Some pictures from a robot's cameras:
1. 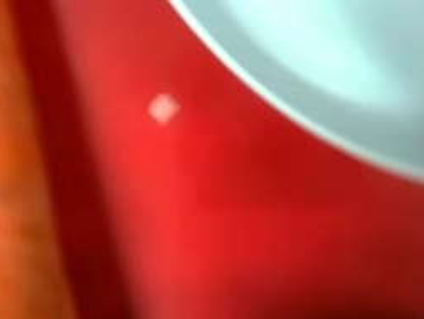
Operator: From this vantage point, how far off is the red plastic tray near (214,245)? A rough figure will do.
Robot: 13 cm
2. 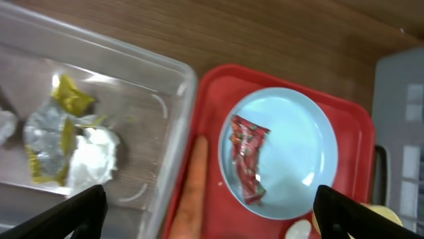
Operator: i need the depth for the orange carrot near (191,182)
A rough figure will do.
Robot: 27 cm
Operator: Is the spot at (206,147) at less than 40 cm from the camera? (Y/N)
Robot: Y
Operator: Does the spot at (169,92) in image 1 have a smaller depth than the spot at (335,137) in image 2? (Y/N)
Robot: Y
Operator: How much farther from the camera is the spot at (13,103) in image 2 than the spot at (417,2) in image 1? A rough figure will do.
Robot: 14 cm
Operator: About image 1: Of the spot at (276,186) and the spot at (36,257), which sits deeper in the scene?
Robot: the spot at (276,186)
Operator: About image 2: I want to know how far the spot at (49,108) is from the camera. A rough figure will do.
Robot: 22 cm
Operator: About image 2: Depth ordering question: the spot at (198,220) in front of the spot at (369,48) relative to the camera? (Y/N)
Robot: Y
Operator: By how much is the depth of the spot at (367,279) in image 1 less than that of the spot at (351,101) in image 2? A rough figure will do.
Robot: 21 cm
